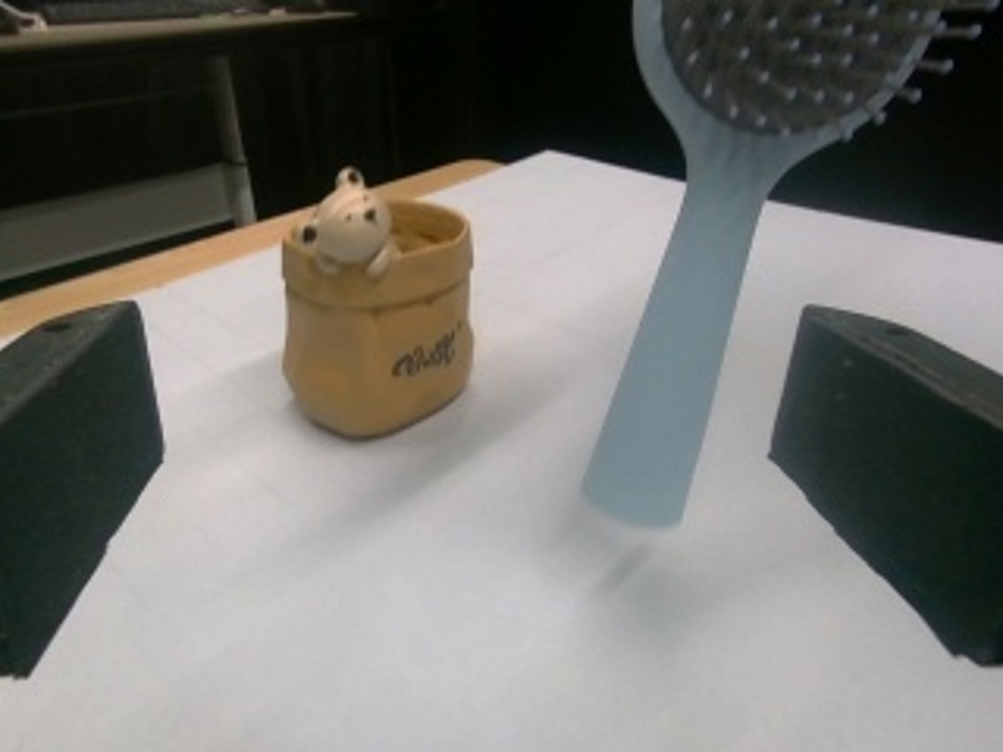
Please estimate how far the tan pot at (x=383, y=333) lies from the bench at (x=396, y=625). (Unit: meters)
0.107 meters.
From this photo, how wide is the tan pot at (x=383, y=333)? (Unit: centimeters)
7.4 centimeters.
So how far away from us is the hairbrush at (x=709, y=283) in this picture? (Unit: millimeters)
189 millimeters.
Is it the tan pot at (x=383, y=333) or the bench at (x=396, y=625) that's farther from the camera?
The tan pot.
